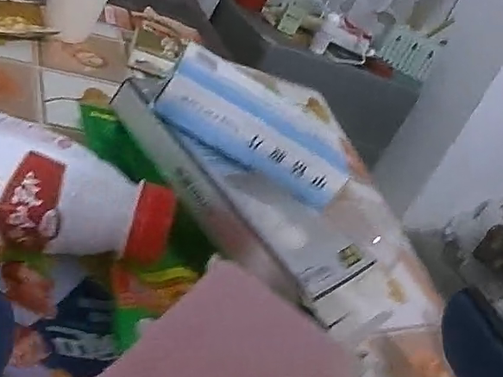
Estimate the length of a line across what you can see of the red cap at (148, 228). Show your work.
Physical span: about 3.8 cm
Endpoints: (139, 262), (161, 186)
Apparent span = sqrt((161 - 139)^2 + (262 - 186)^2) = 79 px
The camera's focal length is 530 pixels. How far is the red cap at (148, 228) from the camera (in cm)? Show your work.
Depth = focal length * physical span / apparent span = 530 * 3.8 / 79 = 25.5 cm
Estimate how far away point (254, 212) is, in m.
0.30
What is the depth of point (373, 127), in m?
1.43
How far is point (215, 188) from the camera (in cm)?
30.4
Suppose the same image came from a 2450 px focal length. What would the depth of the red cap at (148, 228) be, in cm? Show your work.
Depth = focal length * physical span / apparent span = 2450 * 3.8 / 79 = 117.8 cm
